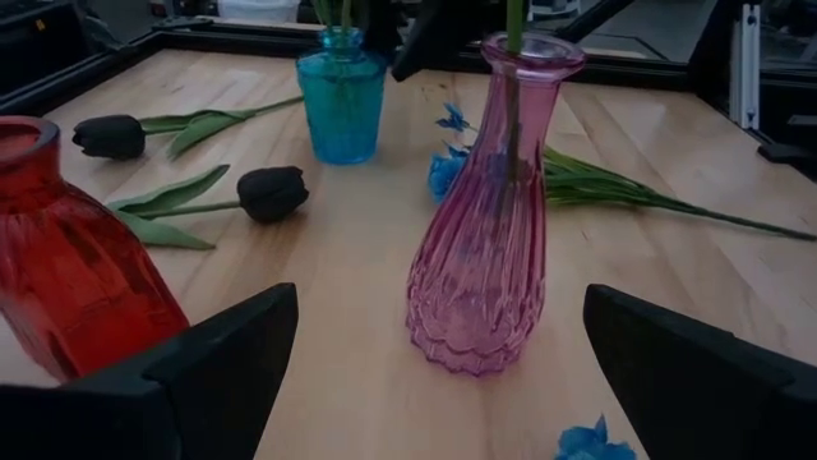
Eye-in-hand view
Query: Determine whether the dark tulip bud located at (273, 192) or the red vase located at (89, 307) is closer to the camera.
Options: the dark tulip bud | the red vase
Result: the red vase
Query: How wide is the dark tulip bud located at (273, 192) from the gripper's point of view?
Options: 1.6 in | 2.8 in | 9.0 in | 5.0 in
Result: 1.6 in
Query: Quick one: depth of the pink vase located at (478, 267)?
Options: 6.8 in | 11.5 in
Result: 6.8 in
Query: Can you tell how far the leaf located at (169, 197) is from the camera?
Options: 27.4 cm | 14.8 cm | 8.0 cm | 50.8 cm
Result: 27.4 cm
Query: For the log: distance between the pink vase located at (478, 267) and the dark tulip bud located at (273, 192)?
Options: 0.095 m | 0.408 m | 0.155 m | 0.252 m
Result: 0.155 m
